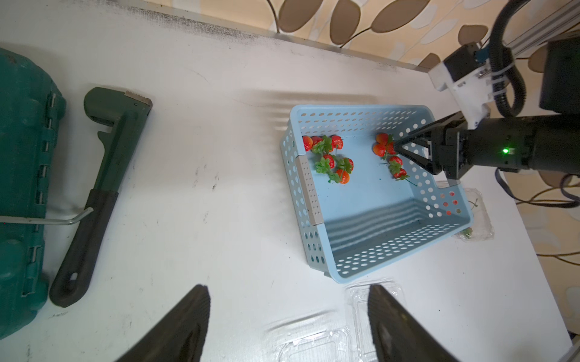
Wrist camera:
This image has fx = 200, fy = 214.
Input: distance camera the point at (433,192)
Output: roughly 0.377 m
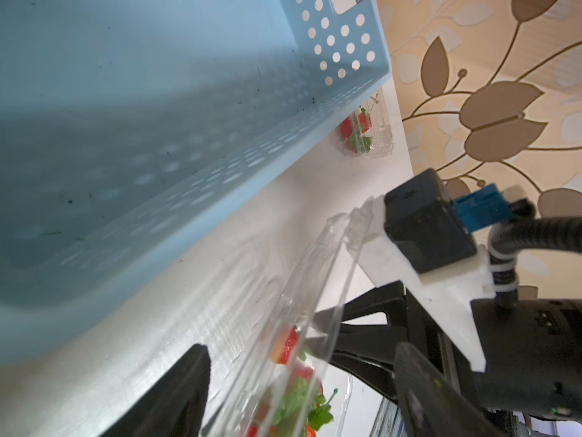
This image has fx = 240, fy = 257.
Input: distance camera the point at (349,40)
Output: roughly 0.228 m
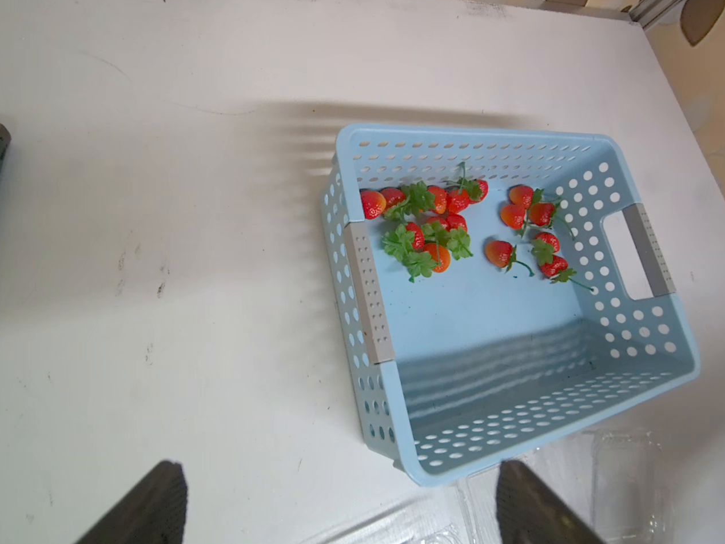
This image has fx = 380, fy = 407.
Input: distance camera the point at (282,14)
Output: roughly 0.359 m
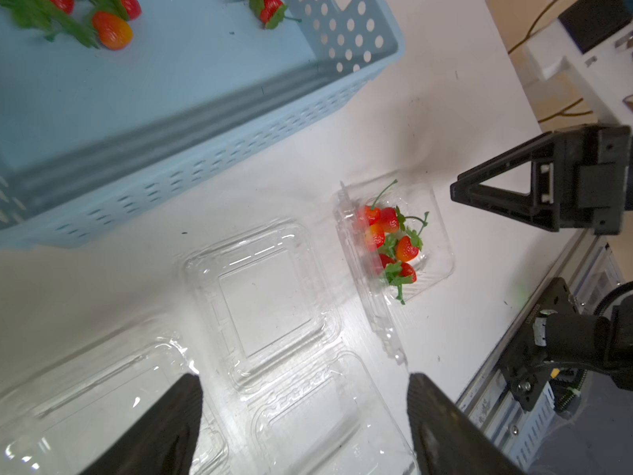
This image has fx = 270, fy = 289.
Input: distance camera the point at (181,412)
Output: roughly 0.079 m
